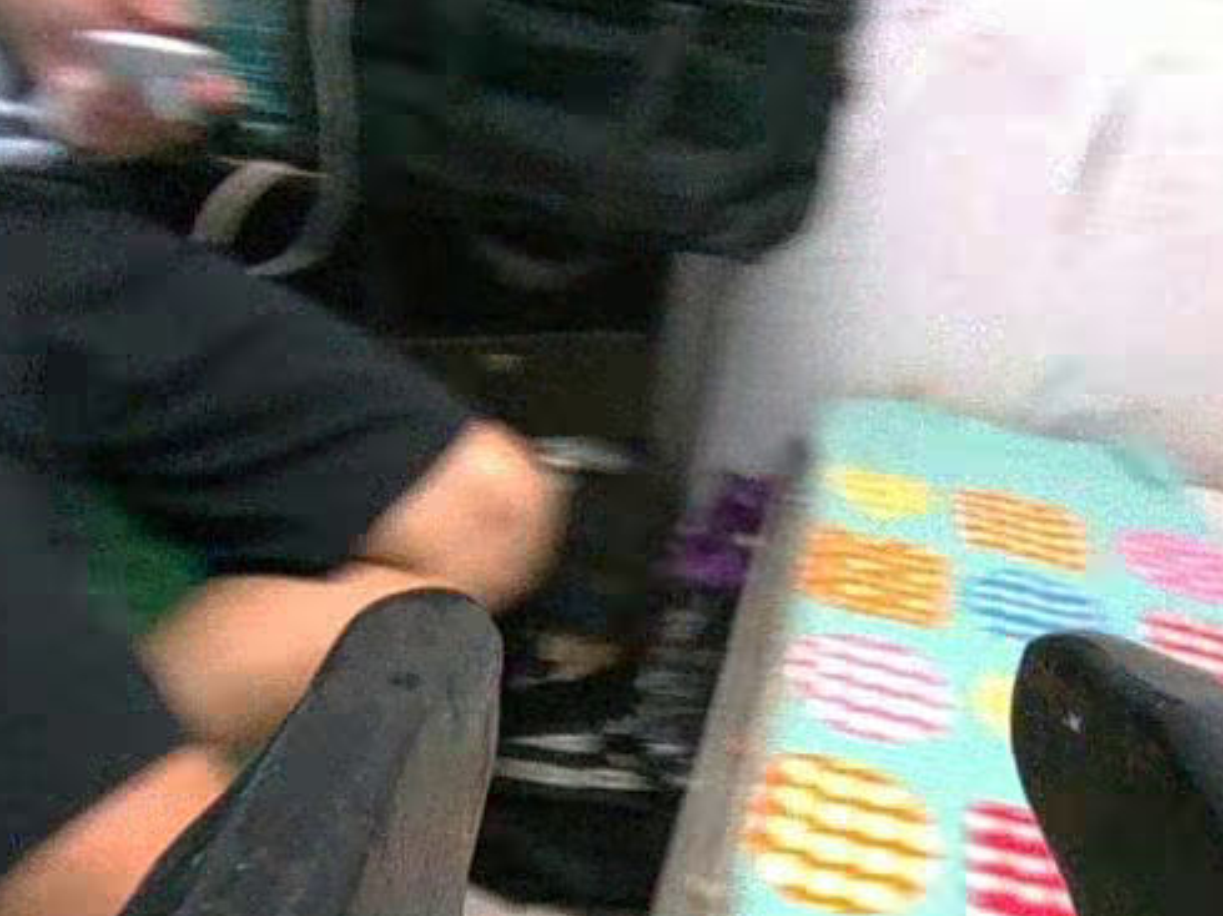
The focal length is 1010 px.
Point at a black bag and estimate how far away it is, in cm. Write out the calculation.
Position in the image: (627, 126)
Edge pixels: (363, 127), (827, 127)
Size in pixels = 827 - 363 = 464 px
Real size ≈ 40.7 cm
Distance from the camera = focal length × real size / size in pixels = 1010 × 40.7 / 464 = 88.6 cm
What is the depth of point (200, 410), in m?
0.639
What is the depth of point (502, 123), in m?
0.864
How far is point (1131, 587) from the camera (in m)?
0.970
